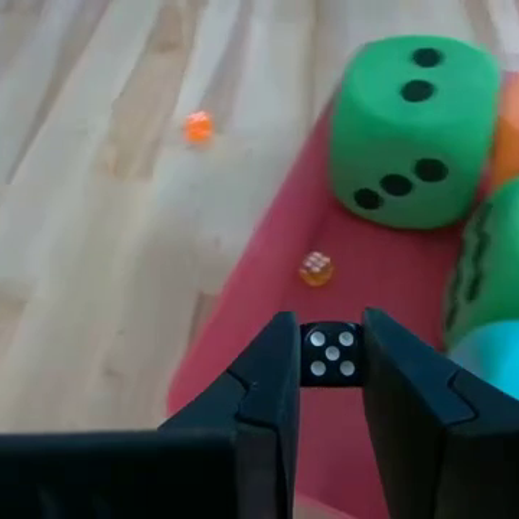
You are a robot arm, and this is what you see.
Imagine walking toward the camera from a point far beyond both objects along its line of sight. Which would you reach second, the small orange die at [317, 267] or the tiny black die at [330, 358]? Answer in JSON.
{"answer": "the tiny black die"}
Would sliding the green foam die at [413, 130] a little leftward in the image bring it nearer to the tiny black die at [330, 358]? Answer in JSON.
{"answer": "yes"}
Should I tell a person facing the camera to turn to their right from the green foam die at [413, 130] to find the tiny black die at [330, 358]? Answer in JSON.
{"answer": "yes"}
